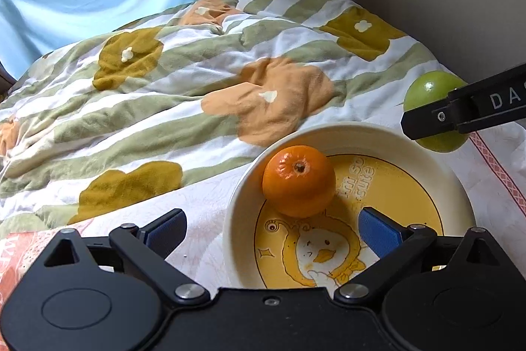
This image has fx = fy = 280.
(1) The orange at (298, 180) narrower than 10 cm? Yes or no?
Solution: Yes.
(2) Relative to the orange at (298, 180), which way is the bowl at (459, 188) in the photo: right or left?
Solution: Right.
